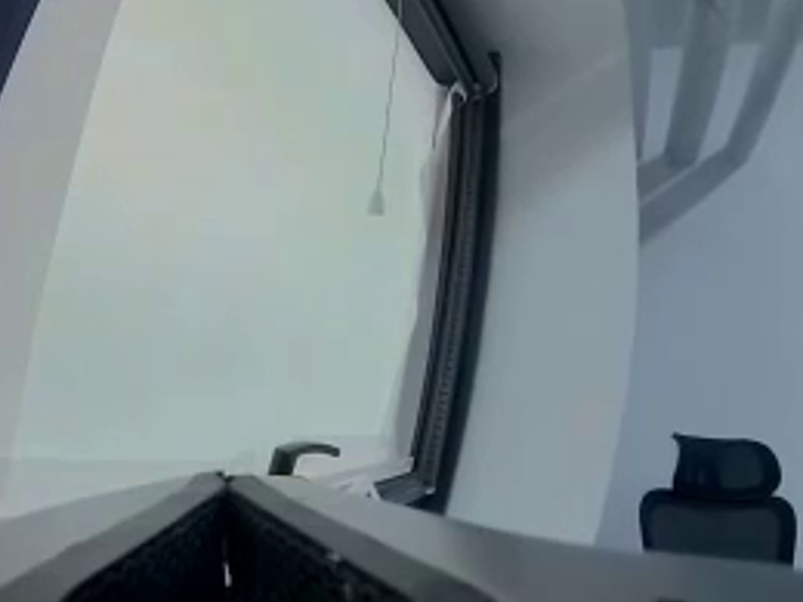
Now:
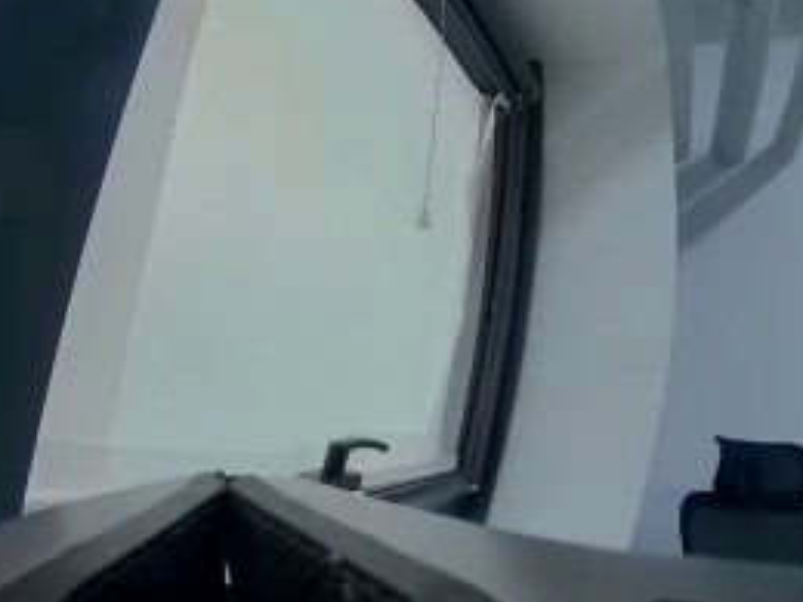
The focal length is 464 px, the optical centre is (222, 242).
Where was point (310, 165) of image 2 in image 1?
[252, 144]
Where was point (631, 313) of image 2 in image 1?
[590, 310]
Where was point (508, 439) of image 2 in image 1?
[463, 440]
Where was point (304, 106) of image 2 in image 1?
[247, 80]
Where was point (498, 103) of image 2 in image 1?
[455, 92]
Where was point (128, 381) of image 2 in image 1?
[35, 384]
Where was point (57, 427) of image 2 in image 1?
out of view
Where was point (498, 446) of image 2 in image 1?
[454, 448]
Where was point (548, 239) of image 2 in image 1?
[504, 233]
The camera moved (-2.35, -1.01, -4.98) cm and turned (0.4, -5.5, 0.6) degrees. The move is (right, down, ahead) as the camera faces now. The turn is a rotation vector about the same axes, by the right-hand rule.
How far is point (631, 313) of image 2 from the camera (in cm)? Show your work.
Match in image 1: (590, 310)
Lens distortion: too large to triangulate
Estimated depth ≈ 63.8 cm
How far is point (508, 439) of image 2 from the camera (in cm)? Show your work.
Match in image 1: (463, 440)
Lens distortion: too large to triangulate
Estimated depth ≈ 73.4 cm
